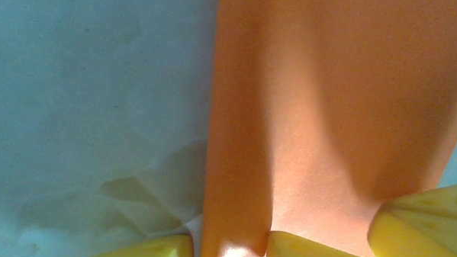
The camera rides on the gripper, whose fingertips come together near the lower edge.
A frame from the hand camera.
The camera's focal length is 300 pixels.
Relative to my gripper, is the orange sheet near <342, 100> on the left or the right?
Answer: right
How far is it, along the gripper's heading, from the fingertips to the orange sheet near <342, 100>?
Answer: The orange sheet near <342, 100> is 0.9 cm ahead.
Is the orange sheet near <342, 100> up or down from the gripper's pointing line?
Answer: Go up.
